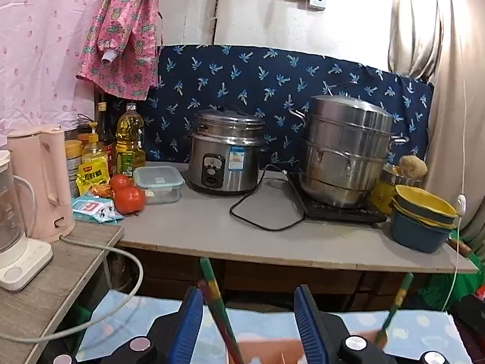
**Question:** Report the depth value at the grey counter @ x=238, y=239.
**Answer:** Looks like 66.1 cm.

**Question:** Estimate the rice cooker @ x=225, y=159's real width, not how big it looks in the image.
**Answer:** Around 22.8 cm across.

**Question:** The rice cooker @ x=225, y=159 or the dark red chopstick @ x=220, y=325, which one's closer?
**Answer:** The dark red chopstick, it seems.

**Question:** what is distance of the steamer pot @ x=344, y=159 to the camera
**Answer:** Looks like 71.9 cm.

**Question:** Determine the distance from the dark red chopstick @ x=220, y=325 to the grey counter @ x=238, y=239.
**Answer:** My estimate is 42.8 cm.

